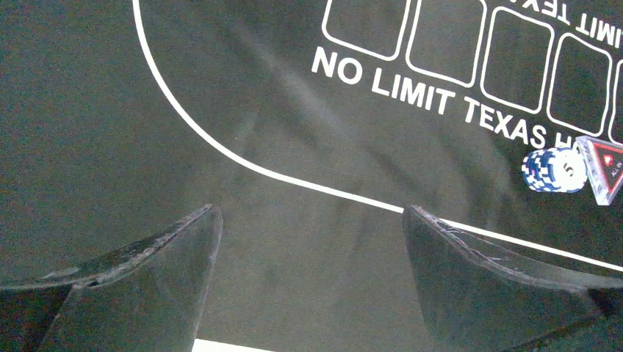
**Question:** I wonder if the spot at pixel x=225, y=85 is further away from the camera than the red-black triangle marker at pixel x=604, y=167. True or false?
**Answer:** False.

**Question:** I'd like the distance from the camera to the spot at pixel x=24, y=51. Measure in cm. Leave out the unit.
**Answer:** 22

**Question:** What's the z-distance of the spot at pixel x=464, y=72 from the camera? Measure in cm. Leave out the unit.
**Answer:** 29

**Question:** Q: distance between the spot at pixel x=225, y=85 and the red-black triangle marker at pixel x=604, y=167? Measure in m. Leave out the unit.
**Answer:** 0.36

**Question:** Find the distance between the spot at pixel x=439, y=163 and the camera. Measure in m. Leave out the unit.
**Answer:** 0.28

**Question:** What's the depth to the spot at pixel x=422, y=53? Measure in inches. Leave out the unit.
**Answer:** 11

